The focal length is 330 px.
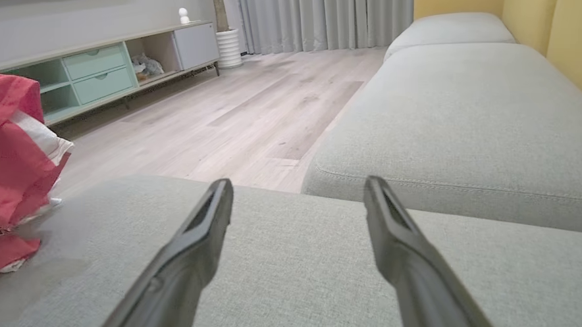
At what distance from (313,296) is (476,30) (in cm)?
180.0

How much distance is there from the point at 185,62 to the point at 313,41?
164.9 cm

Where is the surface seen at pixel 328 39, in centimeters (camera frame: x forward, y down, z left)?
(368.4, -141.5, -43.1)

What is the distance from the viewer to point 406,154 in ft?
1.824

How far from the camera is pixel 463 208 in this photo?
482 millimetres

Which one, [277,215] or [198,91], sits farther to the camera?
[198,91]

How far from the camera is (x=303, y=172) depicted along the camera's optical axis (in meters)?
1.261

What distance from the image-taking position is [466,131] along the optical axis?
574mm

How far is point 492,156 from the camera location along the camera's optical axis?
1.661 ft

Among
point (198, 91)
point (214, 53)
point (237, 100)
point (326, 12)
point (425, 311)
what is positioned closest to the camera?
point (425, 311)

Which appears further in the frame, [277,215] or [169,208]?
[169,208]

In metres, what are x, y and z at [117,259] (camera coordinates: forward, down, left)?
(0.366, 0.109, 0.196)

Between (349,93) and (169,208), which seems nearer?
(169,208)

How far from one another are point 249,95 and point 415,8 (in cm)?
157.9

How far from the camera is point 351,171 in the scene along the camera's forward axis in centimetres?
56.4

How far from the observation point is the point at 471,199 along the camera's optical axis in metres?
0.478

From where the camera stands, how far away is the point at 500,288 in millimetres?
266

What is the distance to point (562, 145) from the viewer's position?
50.4cm

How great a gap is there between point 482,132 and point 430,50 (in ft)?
2.550

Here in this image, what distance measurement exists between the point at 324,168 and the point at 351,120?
18.8cm

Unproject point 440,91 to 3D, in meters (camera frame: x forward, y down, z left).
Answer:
(0.775, -0.174, -0.358)

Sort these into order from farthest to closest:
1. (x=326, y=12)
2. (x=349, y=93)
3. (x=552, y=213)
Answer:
1. (x=326, y=12)
2. (x=349, y=93)
3. (x=552, y=213)

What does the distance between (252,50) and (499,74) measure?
3620 millimetres
